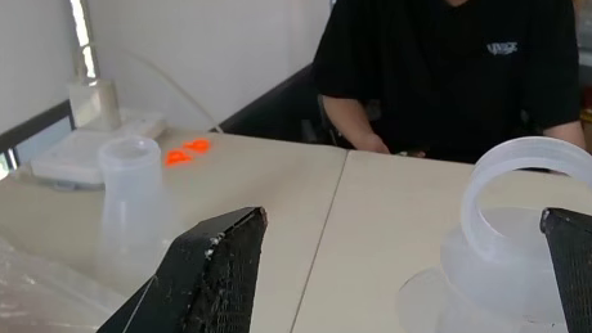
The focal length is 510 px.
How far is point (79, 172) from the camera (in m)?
0.59
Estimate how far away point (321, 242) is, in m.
0.55
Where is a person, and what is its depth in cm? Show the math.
Pixel: (461, 40)
Edge pixels: (325, 25), (573, 8)
Size in pixels = sqrt((573 - 325)**2 + (25 - 8)**2) = 249 px
Real size ~ 43.6 cm
Distance = focal length * real size / size in pixels = 510 * 43.6 / 249 = 89.3 cm
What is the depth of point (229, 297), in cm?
7.9
